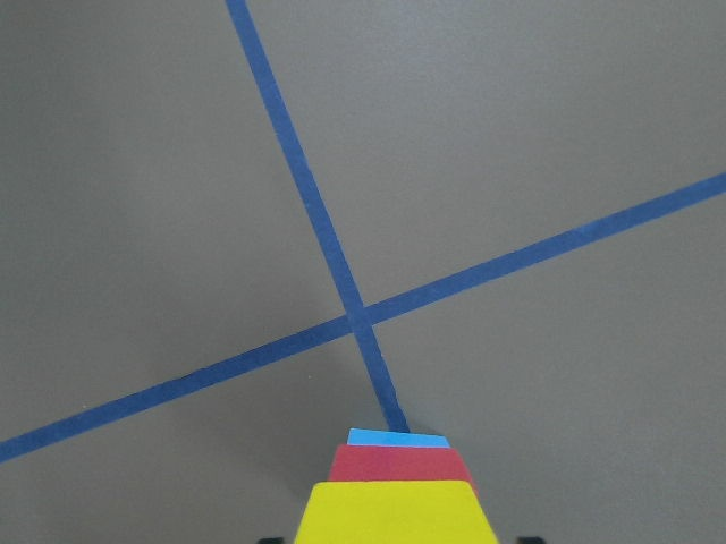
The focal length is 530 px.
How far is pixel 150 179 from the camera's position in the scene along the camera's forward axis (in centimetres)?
27.7

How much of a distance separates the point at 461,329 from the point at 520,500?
0.09 metres

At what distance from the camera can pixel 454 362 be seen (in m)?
0.27

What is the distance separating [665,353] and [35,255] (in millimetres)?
331

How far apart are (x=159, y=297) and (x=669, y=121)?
28.3cm

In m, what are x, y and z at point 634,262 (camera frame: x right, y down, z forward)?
(0.141, -0.006, 0.272)

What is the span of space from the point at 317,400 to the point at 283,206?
10.2 centimetres

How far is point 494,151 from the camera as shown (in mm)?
276

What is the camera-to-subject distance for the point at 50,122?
0.28m

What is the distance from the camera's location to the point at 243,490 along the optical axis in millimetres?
269

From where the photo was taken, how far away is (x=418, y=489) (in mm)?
161

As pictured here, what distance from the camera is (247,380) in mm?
271

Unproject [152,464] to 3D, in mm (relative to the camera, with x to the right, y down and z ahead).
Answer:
(-108, 98, 270)

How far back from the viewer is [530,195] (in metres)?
0.28

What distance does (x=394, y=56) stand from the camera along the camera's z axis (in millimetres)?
280

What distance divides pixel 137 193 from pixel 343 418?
15.9cm

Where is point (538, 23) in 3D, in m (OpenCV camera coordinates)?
(0.093, -0.134, 0.280)

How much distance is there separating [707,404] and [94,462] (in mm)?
315
